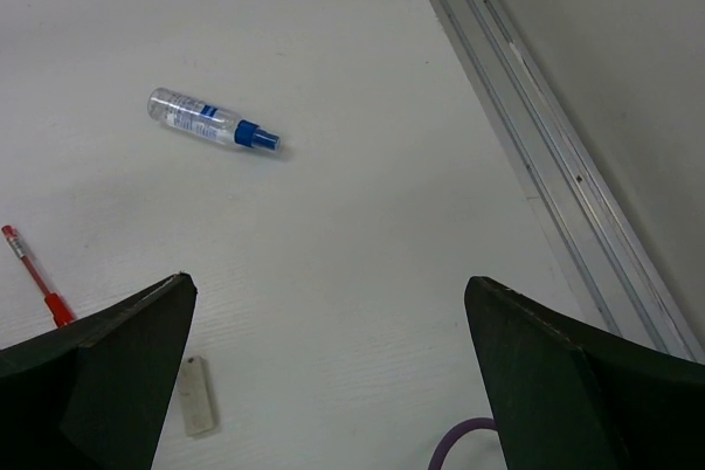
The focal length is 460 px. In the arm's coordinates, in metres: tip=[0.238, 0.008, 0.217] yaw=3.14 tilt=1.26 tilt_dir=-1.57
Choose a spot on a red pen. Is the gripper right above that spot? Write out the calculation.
Red pen: pixel (62, 313)
Where the gripper would land: (333, 364)
Gap right in the image ≈ -0.217 m
Gap up in the image ≈ 0.037 m
Image right, in the arm's axes = (cos(yaw), sin(yaw)) = (cos(3.14), sin(3.14)) = (-1.000, 0.002)
Image up, in the arm's axes = (-sin(yaw), cos(yaw)) = (-0.002, -1.000)
Move = gap right × image right + gap up × image up = -0.217 × (-1.000, 0.002) + 0.037 × (-0.002, -1.000) = (0.217, -0.037) m
New position = tip + move = (0.238, 0.008) + (0.217, -0.037) = (0.455, -0.029) m
Length of the move = √(0.217² + (-0.037)²) = 0.220 m
Lined up (within 0.02 m)? 0.220 ≥ 0.02, so no
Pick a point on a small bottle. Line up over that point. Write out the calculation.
Small bottle: pixel (179, 111)
Where the gripper would land: (333, 364)
Gap right in the image ≈ -0.140 m
Gap up in the image ≈ 0.219 m
Image right, in the arm's axes = (cos(yaw), sin(yaw)) = (cos(3.14), sin(3.14)) = (-1.000, 0.002)
Image up, in the arm's axes = (-sin(yaw), cos(yaw)) = (-0.002, -1.000)
Move = gap right × image right + gap up × image up = -0.140 × (-1.000, 0.002) + 0.219 × (-0.002, -1.000) = (0.140, -0.219) m
New position = tip + move = (0.238, 0.008) + (0.140, -0.219) = (0.378, -0.211) m
Length of the move = √(0.140² + (-0.219)²) = 0.260 m
Already lined up (within 0.02 m)? 0.260 ≥ 0.02, so no
